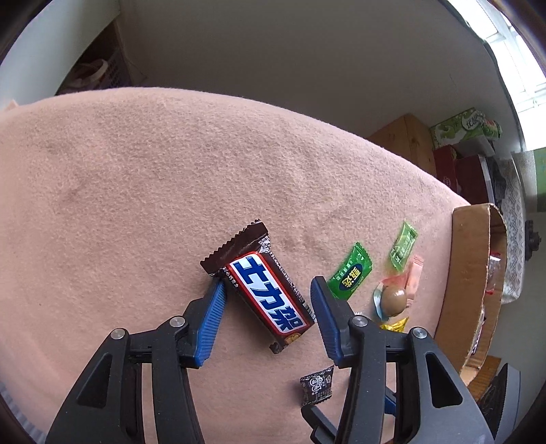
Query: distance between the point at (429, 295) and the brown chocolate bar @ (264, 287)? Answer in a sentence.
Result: The straight-line distance between the point at (429, 295) and the brown chocolate bar @ (264, 287) is 7.9 inches.
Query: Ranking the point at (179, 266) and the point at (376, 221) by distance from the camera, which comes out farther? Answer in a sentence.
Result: Of the pair the point at (179, 266) and the point at (376, 221), the one farther out is the point at (376, 221).
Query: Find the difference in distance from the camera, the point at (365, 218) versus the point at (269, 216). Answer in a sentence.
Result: Relative to the camera, the point at (365, 218) is deeper than the point at (269, 216) by 0.8 inches.
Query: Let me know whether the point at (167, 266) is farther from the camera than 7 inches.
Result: No
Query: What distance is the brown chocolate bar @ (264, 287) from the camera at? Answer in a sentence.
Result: The brown chocolate bar @ (264, 287) appears at a camera distance of 4.3 inches.
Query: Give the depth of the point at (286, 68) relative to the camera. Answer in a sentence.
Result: Along the camera's viewing axis, the point at (286, 68) is 19.5 inches out.
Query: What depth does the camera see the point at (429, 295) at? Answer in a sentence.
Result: In this image, the depth of the point at (429, 295) is roughly 7.0 inches.
